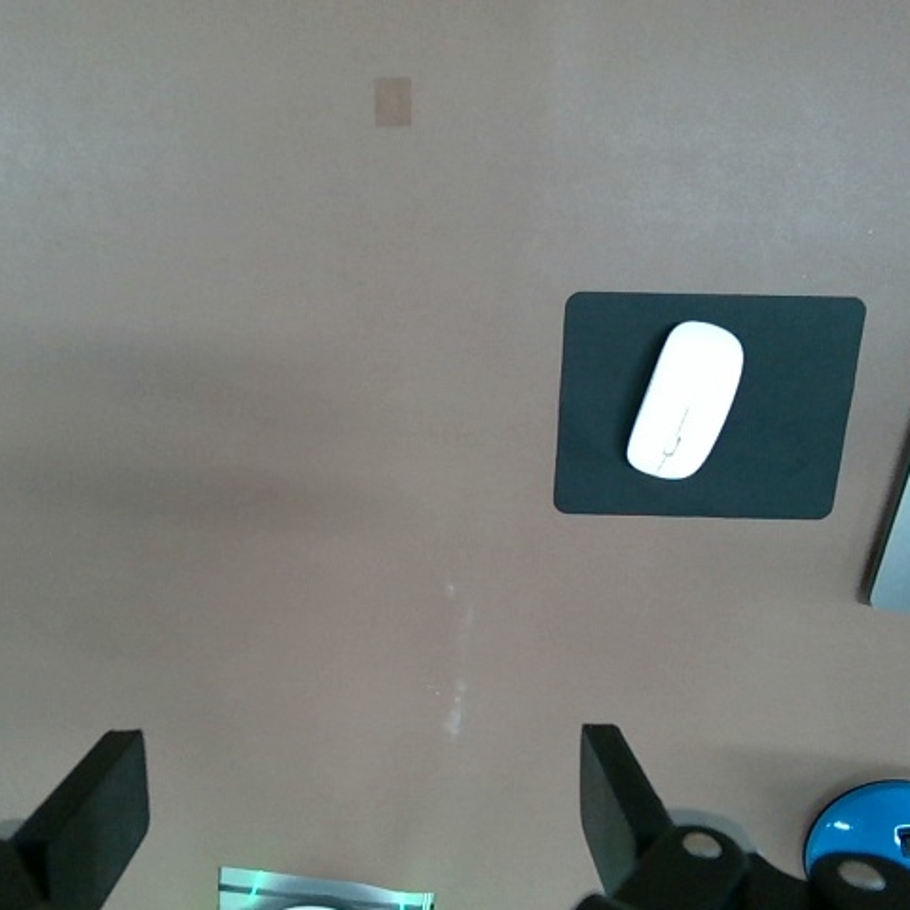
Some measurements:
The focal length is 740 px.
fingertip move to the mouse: Right 8 in / up 3 in / forward 14 in
